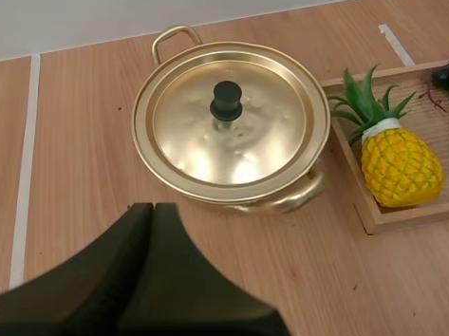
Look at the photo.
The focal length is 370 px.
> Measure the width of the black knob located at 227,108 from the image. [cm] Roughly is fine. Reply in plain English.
The width across the black knob located at 227,108 works out to 2 centimeters.
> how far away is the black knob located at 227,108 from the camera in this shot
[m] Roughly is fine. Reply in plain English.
In this image, the depth of the black knob located at 227,108 is roughly 0.30 meters.
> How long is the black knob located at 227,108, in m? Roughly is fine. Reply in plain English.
Lengthwise, the black knob located at 227,108 comes in at around 0.03 meters.
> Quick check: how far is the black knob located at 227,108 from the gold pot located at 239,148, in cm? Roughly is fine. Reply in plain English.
The distance from the black knob located at 227,108 to the gold pot located at 239,148 is 3 centimeters.
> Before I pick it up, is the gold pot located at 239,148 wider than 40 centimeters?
no
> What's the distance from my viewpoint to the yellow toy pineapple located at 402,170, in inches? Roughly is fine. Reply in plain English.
Measured from the camera, the yellow toy pineapple located at 402,170 is 11 inches away.
